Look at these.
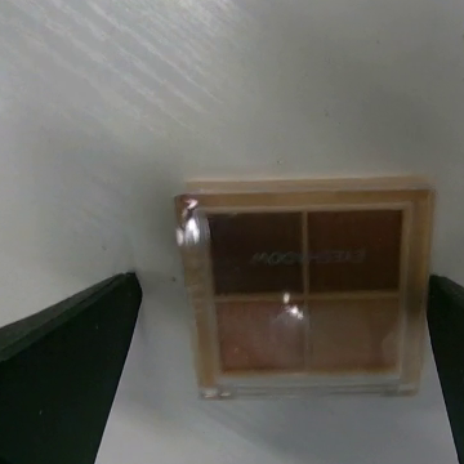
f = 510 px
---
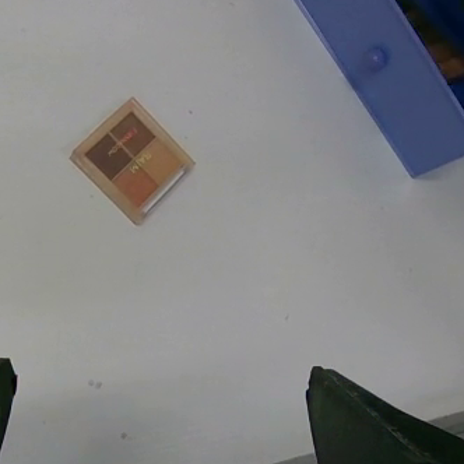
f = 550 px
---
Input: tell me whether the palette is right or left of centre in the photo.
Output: left
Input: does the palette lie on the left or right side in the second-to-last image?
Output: right
